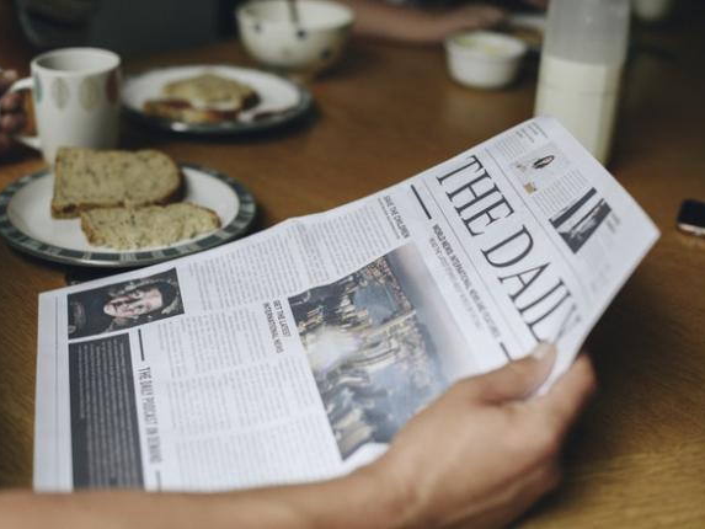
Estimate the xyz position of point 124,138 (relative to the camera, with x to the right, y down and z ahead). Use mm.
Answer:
(-301, -167, 1020)

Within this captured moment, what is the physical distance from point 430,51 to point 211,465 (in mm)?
1107

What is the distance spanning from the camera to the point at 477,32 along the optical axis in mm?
1378

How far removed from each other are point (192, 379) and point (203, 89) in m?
0.62

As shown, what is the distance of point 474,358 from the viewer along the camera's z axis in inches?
20.8

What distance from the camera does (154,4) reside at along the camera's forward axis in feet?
8.83

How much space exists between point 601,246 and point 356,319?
193mm

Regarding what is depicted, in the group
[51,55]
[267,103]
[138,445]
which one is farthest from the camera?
[267,103]

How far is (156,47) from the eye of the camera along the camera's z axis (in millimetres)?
2712

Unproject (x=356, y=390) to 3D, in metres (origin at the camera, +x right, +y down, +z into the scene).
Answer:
(0.00, 0.09, 0.54)

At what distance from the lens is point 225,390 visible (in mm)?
553

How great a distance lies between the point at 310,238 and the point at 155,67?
2.26 ft

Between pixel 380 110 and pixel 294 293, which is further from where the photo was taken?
pixel 380 110

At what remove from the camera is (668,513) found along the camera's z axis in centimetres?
49

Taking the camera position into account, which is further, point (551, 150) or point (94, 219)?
point (94, 219)

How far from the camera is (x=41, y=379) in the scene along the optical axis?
571 mm

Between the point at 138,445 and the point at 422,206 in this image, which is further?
the point at 422,206

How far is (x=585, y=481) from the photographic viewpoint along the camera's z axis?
0.51 meters

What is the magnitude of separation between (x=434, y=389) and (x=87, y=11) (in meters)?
1.16

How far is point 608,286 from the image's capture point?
0.49 metres

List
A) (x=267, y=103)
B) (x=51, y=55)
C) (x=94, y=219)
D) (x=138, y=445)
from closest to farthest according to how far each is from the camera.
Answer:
1. (x=138, y=445)
2. (x=94, y=219)
3. (x=51, y=55)
4. (x=267, y=103)

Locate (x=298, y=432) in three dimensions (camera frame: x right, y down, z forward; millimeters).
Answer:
(-36, 113, 517)

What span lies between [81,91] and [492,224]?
523mm
